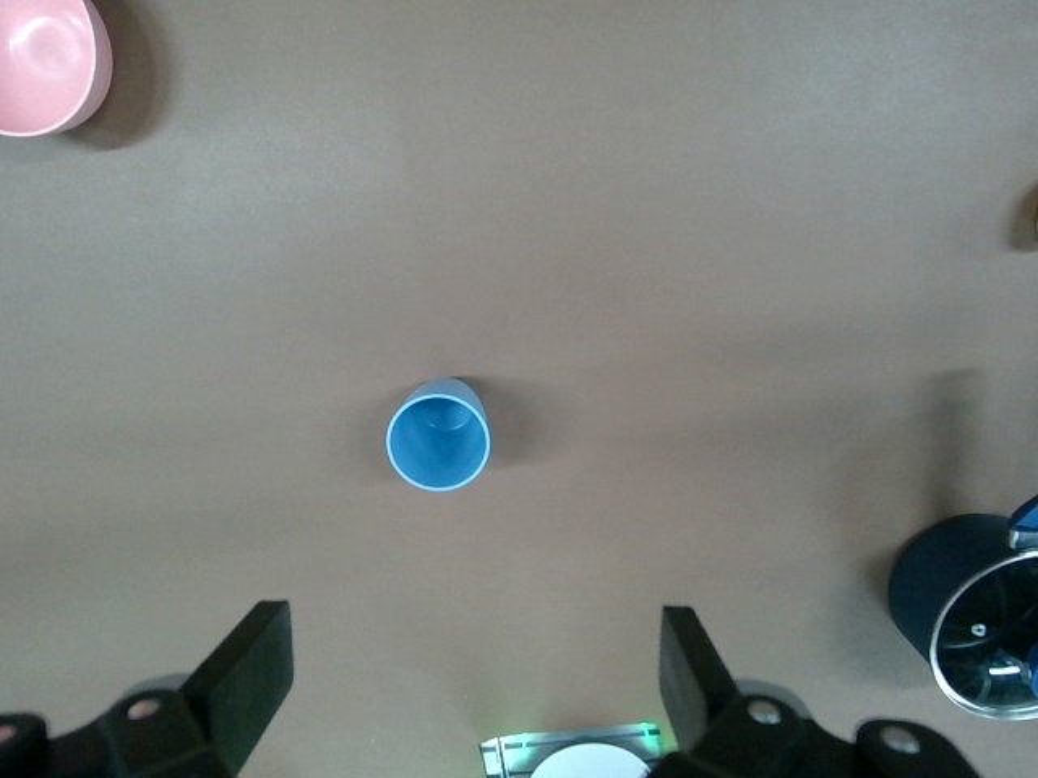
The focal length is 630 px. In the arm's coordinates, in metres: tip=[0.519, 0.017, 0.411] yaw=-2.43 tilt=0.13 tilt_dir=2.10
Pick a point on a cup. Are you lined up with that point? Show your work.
Cup: at (438, 436)
Spot straight below the gripper: (516, 347)
Gap right in the picture ≈ -0.072 m
Gap up in the picture ≈ -0.077 m
Picture right, in the arm's axes = (cos(yaw), sin(yaw)) = (cos(-2.43), sin(-2.43)) = (-0.757, -0.653)
Picture up, in the arm's axes = (-sin(yaw), cos(yaw)) = (0.653, -0.757)
Move = gap right × picture right + gap up × picture up = -0.072 × (-0.757, -0.653) + (-0.077) × (0.653, -0.757) = (0.004, 0.105) m
Goal = tip + move = (0.519, 0.017) + (0.004, 0.105) = (0.523, 0.122) m
Distance to move = √(0.004² + 0.105²) = 0.105 m
Lined up (within 0.02 m)? 0.105 ≥ 0.02, so no
